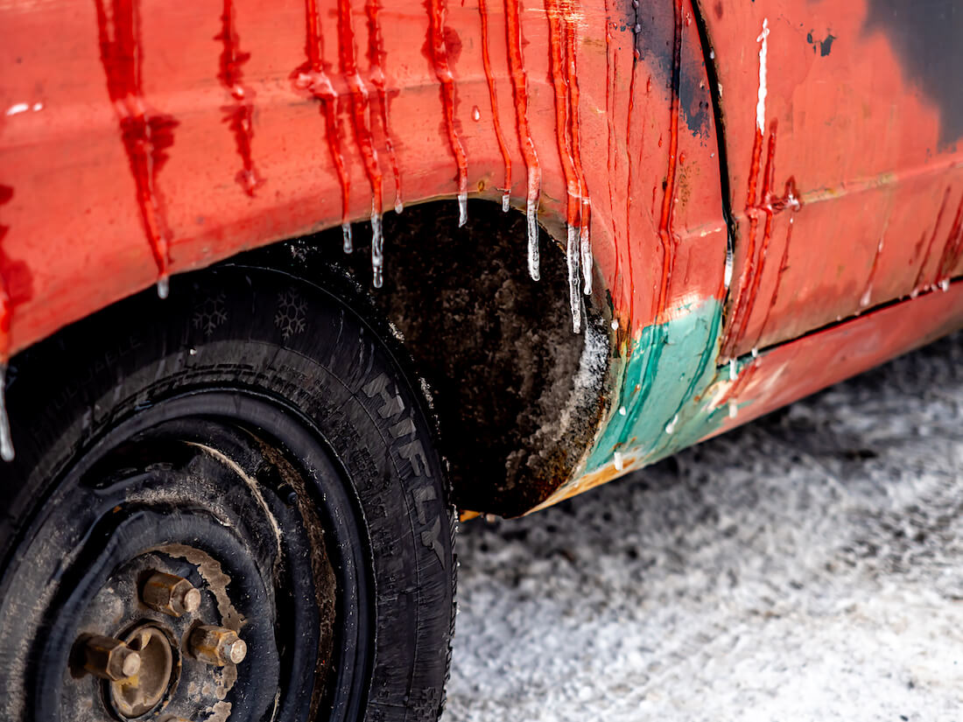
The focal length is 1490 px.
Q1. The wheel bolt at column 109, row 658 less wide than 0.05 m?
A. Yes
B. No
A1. A.

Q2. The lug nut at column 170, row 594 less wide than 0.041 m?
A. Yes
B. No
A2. A.

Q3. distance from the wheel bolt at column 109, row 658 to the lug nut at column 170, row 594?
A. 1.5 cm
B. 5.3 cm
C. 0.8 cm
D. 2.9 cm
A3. B.

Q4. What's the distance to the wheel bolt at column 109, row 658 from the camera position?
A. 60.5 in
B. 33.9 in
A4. B.

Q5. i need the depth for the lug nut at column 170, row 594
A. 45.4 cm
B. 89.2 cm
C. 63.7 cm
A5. B.

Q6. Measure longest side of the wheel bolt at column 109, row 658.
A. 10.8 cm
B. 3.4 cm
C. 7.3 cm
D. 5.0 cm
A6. B.

